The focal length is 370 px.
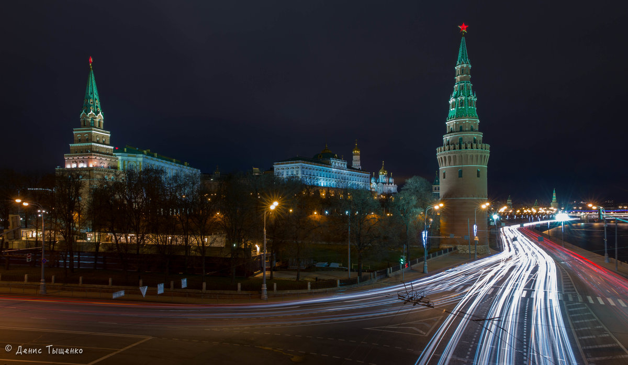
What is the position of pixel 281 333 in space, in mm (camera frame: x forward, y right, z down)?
(19391, -1691, 7946)

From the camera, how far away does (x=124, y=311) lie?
80.4 ft

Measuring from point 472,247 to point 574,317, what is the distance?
41.2m

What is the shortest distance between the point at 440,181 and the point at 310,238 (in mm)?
33835

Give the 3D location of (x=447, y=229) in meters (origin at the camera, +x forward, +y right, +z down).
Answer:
(64.44, 23.25, 8.13)

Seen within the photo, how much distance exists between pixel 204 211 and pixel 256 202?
5762 millimetres

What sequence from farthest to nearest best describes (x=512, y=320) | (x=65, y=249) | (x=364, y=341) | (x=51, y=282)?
(x=65, y=249) → (x=51, y=282) → (x=512, y=320) → (x=364, y=341)

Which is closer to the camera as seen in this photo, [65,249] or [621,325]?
[621,325]

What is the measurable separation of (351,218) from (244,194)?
12.5 m

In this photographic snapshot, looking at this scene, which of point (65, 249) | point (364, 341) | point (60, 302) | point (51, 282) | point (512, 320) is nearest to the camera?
point (364, 341)

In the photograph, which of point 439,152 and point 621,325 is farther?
point 439,152

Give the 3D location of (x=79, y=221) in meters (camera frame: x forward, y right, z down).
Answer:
(47.16, -29.99, 4.95)

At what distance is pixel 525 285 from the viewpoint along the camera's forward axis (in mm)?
32062

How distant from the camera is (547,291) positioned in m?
29.0

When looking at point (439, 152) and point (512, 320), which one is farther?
point (439, 152)

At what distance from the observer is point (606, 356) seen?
51.5 ft

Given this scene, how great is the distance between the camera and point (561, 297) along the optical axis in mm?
27172

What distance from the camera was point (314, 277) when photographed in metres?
40.2

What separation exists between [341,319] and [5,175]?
59968mm

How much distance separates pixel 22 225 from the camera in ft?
191

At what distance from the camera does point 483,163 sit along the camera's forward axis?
6191 centimetres

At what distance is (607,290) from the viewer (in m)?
29.8

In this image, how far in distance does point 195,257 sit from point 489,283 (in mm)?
31049
